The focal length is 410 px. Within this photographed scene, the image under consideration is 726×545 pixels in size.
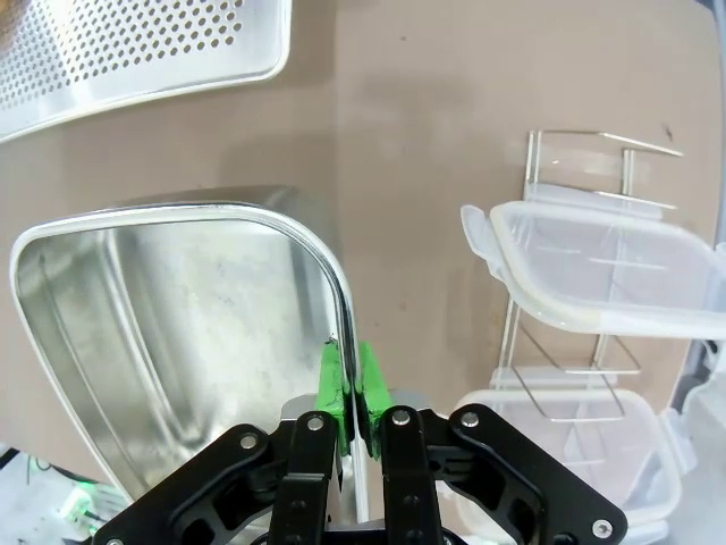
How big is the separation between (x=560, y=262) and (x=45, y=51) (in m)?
0.488

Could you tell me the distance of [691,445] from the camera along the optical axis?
0.797 ft

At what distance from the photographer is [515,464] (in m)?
0.087

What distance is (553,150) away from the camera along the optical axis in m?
0.287

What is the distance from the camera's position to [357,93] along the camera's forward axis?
28.7cm

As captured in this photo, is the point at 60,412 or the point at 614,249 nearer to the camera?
the point at 614,249

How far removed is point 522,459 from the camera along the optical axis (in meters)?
0.088

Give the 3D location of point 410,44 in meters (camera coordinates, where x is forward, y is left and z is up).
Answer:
(0.273, -0.035, 0.176)

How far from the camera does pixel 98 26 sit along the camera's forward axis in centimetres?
24.3

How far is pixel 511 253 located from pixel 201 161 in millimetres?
249

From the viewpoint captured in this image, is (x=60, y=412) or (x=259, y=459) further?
(x=60, y=412)

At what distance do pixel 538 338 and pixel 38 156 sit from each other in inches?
20.49

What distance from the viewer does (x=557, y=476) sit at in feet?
0.265

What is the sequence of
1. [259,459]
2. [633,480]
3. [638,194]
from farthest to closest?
1. [638,194]
2. [633,480]
3. [259,459]

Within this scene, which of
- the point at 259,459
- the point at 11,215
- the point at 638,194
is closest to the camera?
the point at 259,459

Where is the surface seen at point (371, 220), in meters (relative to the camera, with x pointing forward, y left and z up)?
(0.316, -0.006, 0.046)

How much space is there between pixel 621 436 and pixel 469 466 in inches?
10.33

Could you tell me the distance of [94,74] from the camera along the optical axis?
0.256 m

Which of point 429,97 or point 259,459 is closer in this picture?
point 259,459

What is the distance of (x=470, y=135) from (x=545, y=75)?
80 millimetres

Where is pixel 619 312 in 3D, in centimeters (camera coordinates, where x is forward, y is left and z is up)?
(16.1, -11.6, -1.5)

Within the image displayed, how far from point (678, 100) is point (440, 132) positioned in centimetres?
22.4

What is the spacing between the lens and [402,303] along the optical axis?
33.5cm
